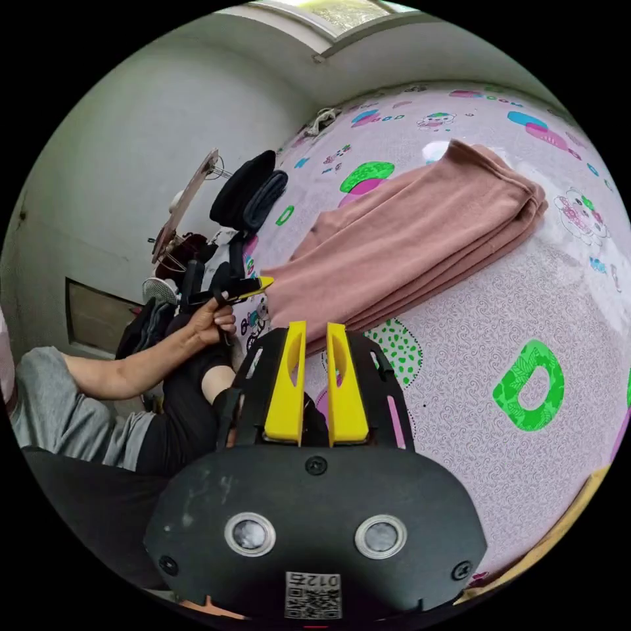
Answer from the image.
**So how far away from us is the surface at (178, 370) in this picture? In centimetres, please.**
40.1 centimetres

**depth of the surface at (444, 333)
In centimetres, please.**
18.7 centimetres

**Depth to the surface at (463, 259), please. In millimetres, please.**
170 millimetres

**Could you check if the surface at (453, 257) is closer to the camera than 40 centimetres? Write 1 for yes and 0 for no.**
1

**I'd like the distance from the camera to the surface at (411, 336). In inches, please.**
8.4 inches

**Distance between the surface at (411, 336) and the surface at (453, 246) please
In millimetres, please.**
121 millimetres

